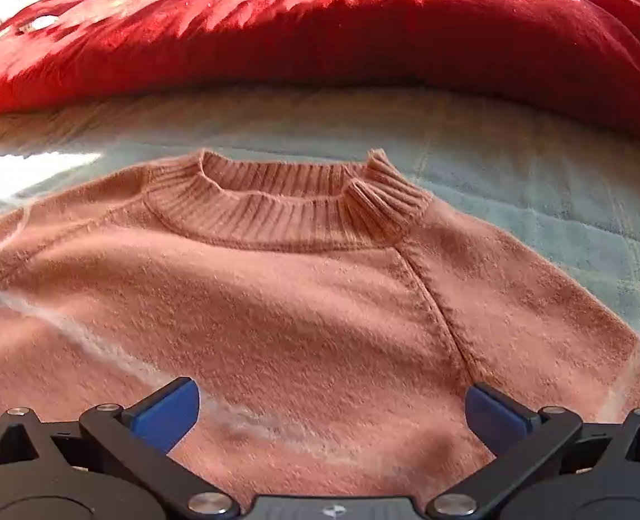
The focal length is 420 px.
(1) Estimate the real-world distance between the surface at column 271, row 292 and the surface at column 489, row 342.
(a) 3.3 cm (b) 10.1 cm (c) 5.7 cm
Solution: (b) 10.1 cm
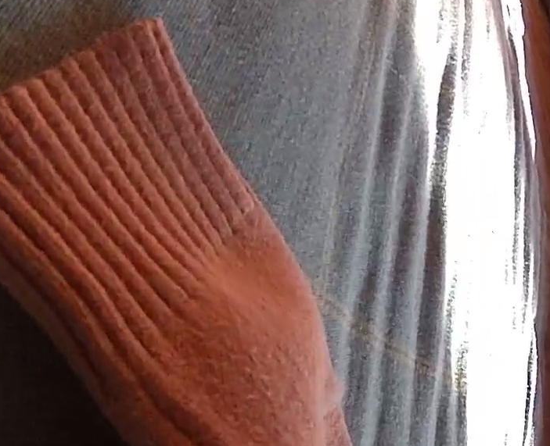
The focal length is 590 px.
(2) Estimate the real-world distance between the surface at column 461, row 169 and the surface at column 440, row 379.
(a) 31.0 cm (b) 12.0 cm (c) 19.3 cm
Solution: (b) 12.0 cm
